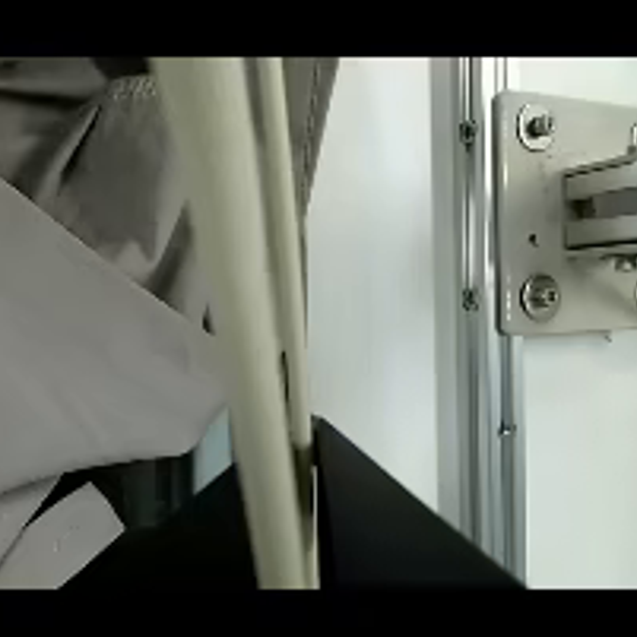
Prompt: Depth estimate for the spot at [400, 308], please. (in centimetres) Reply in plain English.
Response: Close to 31.2 cm.

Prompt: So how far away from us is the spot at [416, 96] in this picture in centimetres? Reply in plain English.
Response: The depth is 31.4 cm.

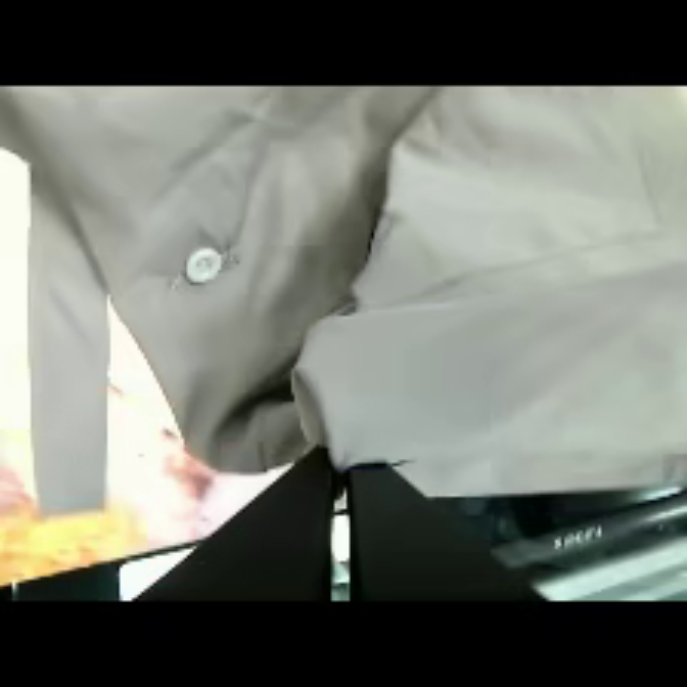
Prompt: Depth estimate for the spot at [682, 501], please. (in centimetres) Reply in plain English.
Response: Close to 37.2 cm.

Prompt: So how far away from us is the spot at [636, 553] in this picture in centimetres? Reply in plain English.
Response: The depth is 36.9 cm.

